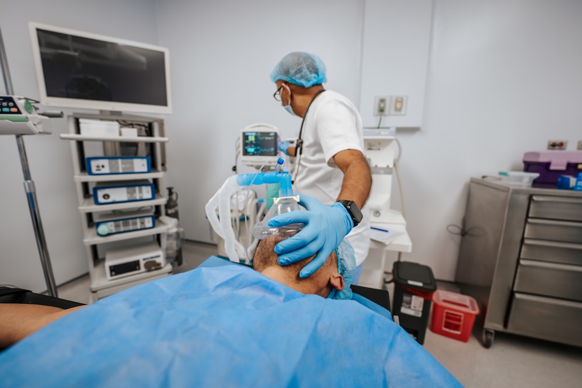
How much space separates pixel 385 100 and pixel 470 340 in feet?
6.04

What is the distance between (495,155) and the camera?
1.89 metres

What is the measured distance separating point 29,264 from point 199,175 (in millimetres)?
1503

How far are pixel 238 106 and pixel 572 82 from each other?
2653 millimetres

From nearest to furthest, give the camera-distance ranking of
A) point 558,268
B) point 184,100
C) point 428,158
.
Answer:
point 558,268, point 428,158, point 184,100

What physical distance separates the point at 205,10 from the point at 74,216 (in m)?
2.29

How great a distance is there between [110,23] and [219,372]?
115 inches

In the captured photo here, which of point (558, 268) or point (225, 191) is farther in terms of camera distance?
point (558, 268)

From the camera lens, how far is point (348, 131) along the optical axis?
91 centimetres

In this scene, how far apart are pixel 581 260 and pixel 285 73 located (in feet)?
6.27

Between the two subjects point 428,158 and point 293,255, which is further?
point 428,158

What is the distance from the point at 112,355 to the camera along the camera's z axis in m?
0.31

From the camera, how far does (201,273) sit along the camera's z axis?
0.53 m

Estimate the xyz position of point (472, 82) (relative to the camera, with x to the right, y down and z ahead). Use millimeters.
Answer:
(1410, -869, 1858)

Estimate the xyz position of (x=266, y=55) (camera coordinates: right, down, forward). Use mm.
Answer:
(-234, -1317, 2288)

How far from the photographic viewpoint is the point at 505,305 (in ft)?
4.90

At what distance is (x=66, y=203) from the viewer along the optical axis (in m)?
2.02

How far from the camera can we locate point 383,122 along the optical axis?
201 cm

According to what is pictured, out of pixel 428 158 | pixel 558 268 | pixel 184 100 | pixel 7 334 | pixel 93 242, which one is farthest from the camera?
pixel 184 100

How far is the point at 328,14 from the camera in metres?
2.07

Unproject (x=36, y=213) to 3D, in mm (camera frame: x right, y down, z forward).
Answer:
(-1412, 108, 1344)

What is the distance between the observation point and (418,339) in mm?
1525

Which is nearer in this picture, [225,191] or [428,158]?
[225,191]
